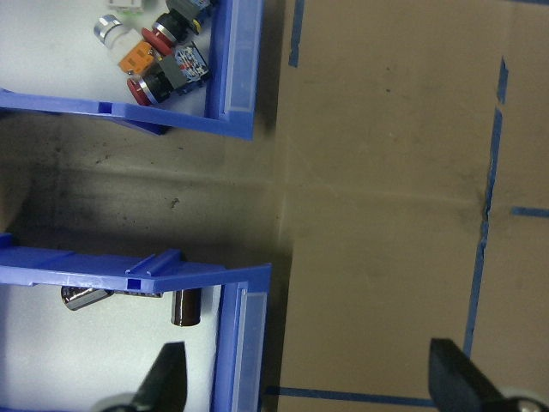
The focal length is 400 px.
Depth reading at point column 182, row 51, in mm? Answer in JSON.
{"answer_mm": 417}
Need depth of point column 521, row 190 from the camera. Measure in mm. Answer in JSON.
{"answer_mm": 463}
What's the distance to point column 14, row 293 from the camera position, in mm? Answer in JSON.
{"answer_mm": 443}
